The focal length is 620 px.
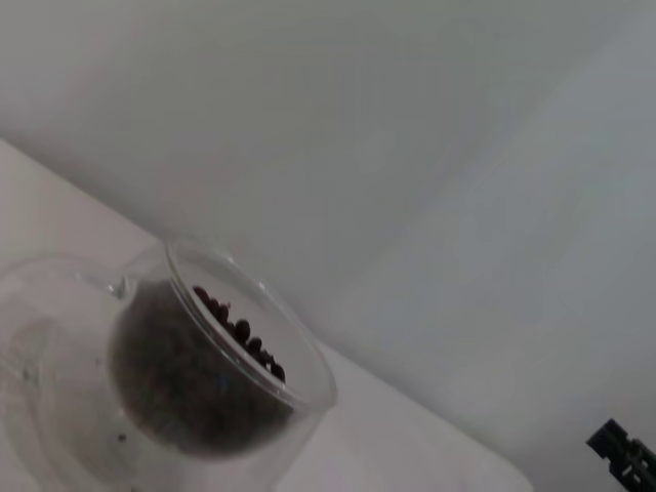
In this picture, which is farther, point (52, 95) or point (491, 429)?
point (491, 429)

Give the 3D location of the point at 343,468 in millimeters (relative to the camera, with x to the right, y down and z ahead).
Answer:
(14, 140, 400)

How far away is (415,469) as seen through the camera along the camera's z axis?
0.518 metres

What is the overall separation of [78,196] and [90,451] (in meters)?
0.212

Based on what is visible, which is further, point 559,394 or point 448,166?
point 559,394

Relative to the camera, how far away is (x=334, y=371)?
549mm

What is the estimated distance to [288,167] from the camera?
1.583ft

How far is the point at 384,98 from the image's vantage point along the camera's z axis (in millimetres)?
477

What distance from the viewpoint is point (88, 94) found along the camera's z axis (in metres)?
0.396

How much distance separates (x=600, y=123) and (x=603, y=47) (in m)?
0.074

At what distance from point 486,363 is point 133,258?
0.478m

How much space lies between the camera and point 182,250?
47.2 cm

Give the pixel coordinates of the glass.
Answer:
[194,375]

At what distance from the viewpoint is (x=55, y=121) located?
0.398 m

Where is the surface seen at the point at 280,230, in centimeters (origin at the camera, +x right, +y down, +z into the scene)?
(-3.4, -1.6, 51.6)

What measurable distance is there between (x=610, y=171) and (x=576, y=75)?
0.128 m

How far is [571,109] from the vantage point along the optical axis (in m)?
0.547

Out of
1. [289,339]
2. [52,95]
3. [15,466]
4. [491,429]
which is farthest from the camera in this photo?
[491,429]
